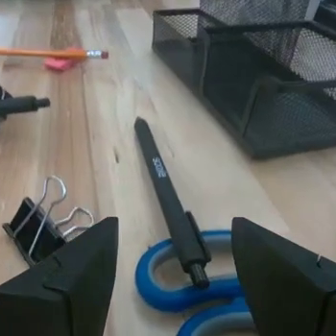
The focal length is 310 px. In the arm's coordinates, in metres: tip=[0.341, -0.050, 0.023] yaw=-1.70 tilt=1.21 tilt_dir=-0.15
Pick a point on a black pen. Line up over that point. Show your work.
Black pen: pixel (164, 182)
Where the gripper would land: (164, 287)
Gap right in the picture ≈ 0.001 m
Gap up in the picture ≈ 0.052 m
Picture right, in the arm's axes = (cos(yaw), sin(yaw)) = (cos(-1.70), sin(-1.70)) = (-0.129, -0.992)
Picture up, in the arm's axes = (-sin(yaw), cos(yaw)) = (0.992, -0.129)
Move = gap right × picture right + gap up × picture up = 0.001 × (-0.129, -0.992) + 0.052 × (0.992, -0.129) = (0.051, -0.008) m
Target = tip + move = (0.341, -0.050) + (0.051, -0.008) = (0.392, -0.058) m
Length of the move = √(0.051² + (-0.008)²) = 0.052 m
Lined up already (within 0.02 m)? 0.052 ≥ 0.02, so no
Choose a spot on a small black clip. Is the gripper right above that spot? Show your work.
Small black clip: pixel (44, 225)
Where the gripper would land: (164, 287)
Gap right in the picture ≈ -0.055 m
Gap up in the picture ≈ 0.022 m
Picture right, in the arm's axes = (cos(yaw), sin(yaw)) = (cos(-1.70), sin(-1.70)) = (-0.129, -0.992)
Picture up, in the arm's axes = (-sin(yaw), cos(yaw)) = (0.992, -0.129)
Move = gap right × picture right + gap up × picture up = -0.055 × (-0.129, -0.992) + 0.022 × (0.992, -0.129) = (0.029, 0.052) m
Target = tip + move = (0.341, -0.050) + (0.029, 0.052) = (0.370, 0.002) m
Length of the move = √(0.029² + 0.052²) = 0.060 m
Lined up (within 0.02 m)? 0.060 ≥ 0.02, so no
